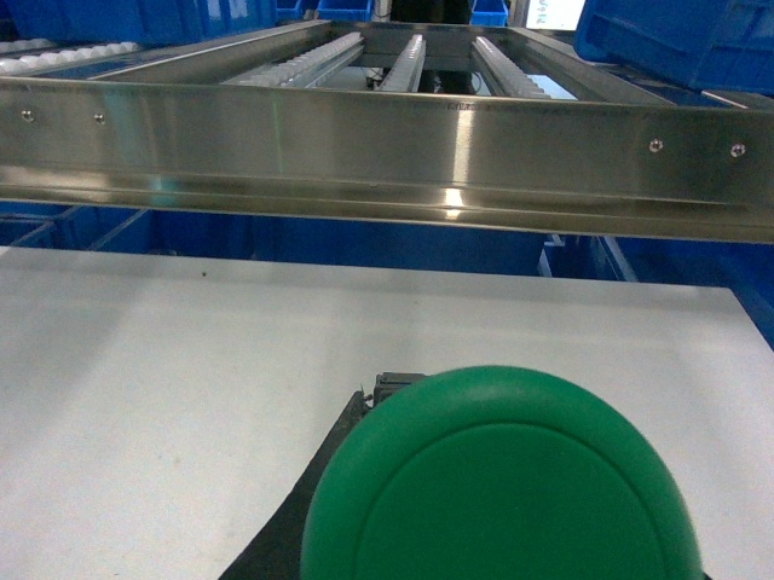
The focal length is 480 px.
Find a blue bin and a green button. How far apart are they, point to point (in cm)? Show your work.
Blue bin: at (677, 38), depth ≈ 40.6 cm
Green button: at (501, 483), depth ≈ 6.3 cm
Offset across the image ≈ 33.4 cm
Depth offset = 40.6 - 6.3 = 34.3 cm
Total distance = √(offset across the image² + depth offset²) = √(33.4² + 34.3²) = 47.9 cm
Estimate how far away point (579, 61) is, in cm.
60.8
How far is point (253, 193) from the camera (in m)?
0.393
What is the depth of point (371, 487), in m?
0.063
